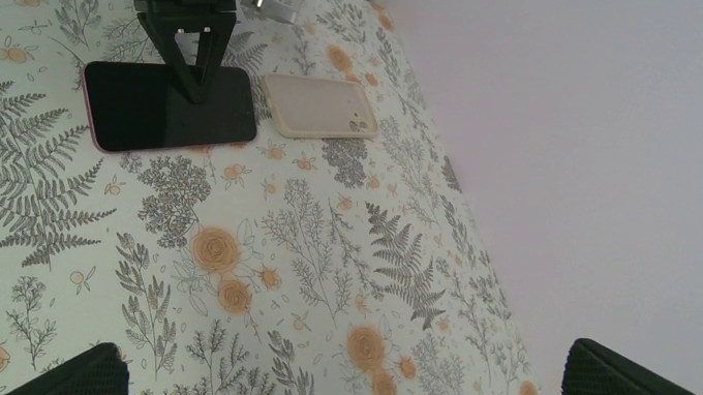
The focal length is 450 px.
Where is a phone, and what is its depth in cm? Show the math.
Pixel: (146, 117)
Edge pixels: (87, 107), (253, 107)
Span in the image = 253 - 87 = 166 px
Real span ≈ 14.5 cm
Distance = focal length · real span / span in the image = 450 · 14.5 / 166 = 39.3 cm
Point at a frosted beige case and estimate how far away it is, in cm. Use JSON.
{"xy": [322, 109], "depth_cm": 51.8}
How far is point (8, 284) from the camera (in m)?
0.279
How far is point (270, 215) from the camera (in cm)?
42.1
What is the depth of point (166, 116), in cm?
37.8
